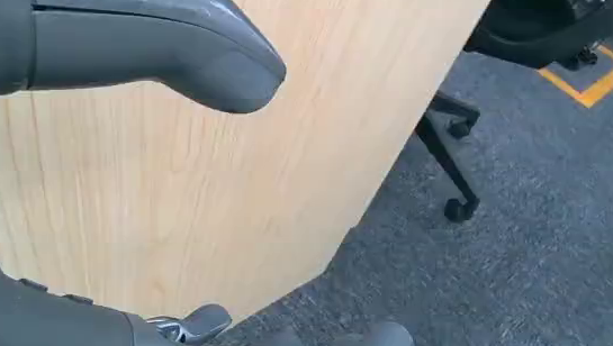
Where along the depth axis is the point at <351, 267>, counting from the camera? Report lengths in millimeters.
983 mm
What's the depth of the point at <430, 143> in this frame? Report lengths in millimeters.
1205 mm
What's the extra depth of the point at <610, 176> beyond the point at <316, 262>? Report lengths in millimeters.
659 mm
